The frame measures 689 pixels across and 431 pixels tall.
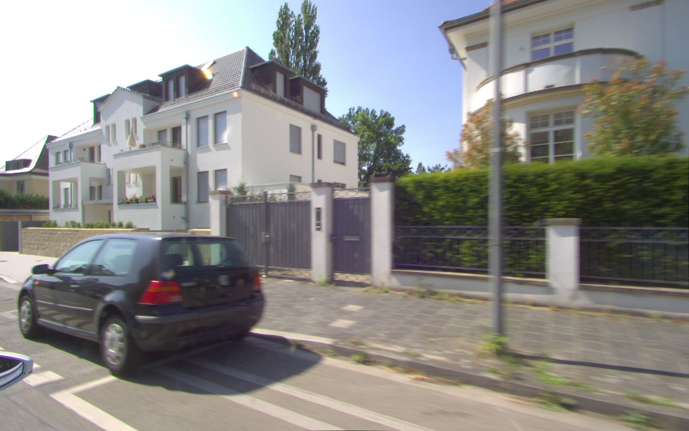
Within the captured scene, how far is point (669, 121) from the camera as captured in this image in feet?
22.2

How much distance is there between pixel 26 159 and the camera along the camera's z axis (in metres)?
41.5

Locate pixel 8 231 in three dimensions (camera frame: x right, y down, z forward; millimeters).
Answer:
(-18949, 497, 19867)

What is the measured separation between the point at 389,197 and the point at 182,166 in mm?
16678

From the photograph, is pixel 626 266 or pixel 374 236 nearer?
pixel 626 266

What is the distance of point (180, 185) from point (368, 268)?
715 inches

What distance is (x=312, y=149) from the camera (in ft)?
75.5

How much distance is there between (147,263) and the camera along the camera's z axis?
3.65 metres

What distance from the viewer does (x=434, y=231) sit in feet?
23.8

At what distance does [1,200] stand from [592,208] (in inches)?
1619

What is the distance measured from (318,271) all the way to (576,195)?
525 cm

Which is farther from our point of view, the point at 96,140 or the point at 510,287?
the point at 96,140

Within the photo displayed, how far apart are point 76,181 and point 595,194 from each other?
3331 cm

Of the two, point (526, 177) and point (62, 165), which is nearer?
point (526, 177)

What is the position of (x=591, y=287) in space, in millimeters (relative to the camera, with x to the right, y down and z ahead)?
(3844, 971, 5480)

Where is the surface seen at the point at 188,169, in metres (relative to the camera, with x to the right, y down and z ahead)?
(-8.97, -2.89, 20.18)

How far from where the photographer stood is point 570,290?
5.62 m

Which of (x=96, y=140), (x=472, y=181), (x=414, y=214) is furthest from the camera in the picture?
(x=96, y=140)

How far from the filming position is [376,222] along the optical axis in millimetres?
7417

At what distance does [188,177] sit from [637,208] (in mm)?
20155

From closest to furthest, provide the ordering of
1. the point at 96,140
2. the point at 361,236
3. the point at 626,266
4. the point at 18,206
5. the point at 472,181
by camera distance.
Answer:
the point at 626,266, the point at 472,181, the point at 361,236, the point at 96,140, the point at 18,206

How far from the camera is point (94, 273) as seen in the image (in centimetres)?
410

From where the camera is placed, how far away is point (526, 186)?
6174 mm
